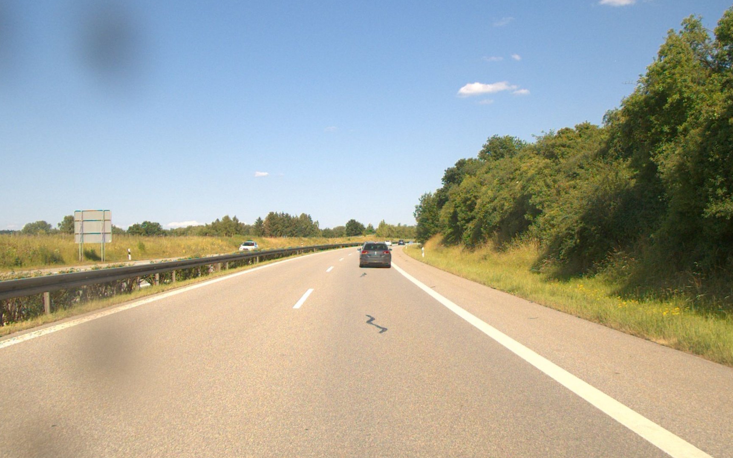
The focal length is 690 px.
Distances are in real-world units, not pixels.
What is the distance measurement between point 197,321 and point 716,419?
9127mm

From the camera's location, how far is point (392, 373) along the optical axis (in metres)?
8.02

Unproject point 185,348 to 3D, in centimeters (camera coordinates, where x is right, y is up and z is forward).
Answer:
(-253, -159, 954)

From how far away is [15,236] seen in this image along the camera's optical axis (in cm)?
5195

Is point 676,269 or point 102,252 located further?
point 102,252

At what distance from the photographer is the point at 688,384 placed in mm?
7621

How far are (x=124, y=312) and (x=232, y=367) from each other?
259 inches

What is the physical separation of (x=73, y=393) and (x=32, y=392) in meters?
0.40

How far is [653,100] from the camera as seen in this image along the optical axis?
66.5 ft

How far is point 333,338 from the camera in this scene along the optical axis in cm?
1078

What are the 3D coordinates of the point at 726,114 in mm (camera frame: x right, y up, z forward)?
(7521, 2281, 14456)

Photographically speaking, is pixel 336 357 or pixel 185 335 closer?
pixel 336 357

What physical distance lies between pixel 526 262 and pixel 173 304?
24203mm

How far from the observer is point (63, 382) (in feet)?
23.8

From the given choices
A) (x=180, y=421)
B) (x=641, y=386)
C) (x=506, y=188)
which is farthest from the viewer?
(x=506, y=188)

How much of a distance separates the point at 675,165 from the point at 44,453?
51.5ft

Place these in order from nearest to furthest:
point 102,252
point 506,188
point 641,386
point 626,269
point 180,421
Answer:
point 180,421, point 641,386, point 626,269, point 506,188, point 102,252

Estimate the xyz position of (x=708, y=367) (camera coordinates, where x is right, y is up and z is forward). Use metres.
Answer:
(4.27, -1.65, 8.60)

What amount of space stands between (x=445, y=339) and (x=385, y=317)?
3.13 m

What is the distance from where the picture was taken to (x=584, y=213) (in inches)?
1018

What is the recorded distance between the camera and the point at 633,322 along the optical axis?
12.3 meters

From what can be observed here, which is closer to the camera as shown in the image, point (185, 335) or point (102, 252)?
point (185, 335)

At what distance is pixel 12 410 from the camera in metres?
6.02
